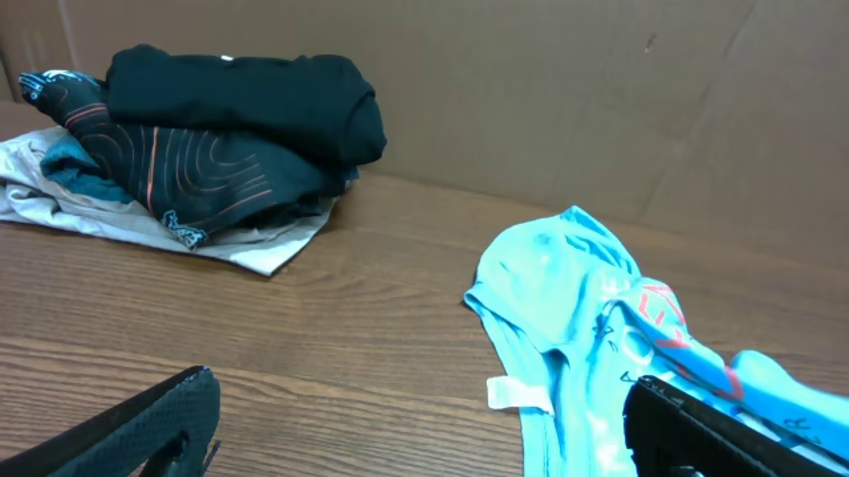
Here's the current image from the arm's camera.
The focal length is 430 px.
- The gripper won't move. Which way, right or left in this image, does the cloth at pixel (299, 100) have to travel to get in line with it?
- right
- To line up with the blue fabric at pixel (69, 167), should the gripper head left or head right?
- left
